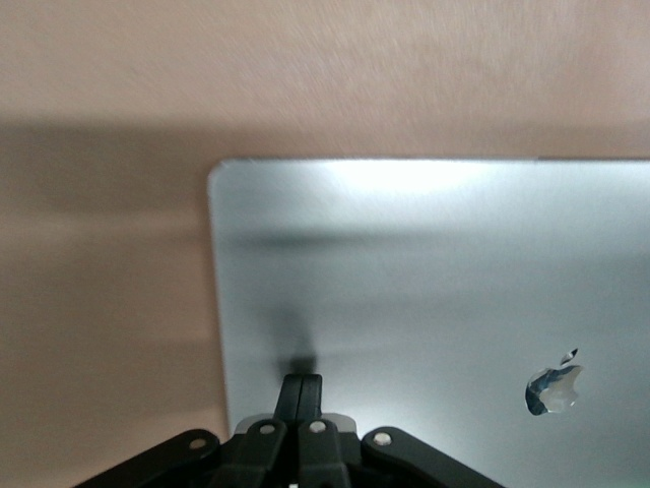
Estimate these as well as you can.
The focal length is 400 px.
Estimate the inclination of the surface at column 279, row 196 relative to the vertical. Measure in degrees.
76
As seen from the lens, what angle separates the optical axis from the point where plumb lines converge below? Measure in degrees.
23
